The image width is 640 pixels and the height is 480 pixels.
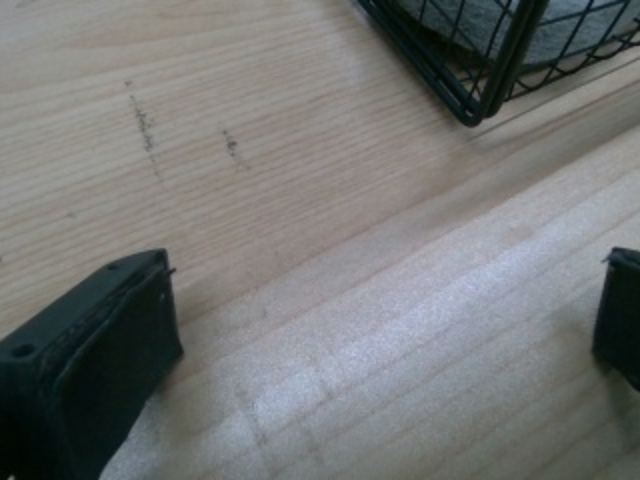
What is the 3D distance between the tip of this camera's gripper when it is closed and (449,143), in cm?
4.3

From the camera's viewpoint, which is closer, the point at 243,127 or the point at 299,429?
the point at 299,429

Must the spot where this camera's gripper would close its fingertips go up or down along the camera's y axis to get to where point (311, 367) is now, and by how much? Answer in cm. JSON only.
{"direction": "down", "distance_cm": 2.1}

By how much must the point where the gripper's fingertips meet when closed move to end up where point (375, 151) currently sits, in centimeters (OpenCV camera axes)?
(0.1, -3.3, 0.9)

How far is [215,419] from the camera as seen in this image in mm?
93

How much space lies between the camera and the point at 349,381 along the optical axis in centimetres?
9.5

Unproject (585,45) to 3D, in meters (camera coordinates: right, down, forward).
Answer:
(0.081, -0.060, 0.128)

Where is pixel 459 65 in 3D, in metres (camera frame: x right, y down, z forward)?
(0.044, -0.055, 0.135)

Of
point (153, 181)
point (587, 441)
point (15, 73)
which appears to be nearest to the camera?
point (587, 441)

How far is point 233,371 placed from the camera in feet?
0.318

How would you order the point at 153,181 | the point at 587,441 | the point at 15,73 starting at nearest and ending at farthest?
the point at 587,441 → the point at 153,181 → the point at 15,73

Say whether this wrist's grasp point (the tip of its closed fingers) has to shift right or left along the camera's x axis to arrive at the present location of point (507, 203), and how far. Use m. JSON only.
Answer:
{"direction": "right", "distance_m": 0.035}

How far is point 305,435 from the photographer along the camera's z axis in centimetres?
9.0

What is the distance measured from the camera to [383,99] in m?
0.131

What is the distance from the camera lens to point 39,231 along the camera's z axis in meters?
0.115

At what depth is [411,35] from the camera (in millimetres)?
133

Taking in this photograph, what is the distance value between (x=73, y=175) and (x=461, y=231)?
0.106 metres

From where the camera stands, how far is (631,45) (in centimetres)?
13.4

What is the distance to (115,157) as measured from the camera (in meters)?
0.125

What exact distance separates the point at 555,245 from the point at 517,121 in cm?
4.1

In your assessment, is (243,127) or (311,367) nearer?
(311,367)

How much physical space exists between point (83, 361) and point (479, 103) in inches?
3.98

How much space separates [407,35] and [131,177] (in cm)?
9.2

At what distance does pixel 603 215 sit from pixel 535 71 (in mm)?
49

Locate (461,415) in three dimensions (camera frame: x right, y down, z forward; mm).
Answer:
(30, 37, 90)

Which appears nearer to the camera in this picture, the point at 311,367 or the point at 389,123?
the point at 311,367

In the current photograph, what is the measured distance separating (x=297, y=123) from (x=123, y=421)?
0.290 feet
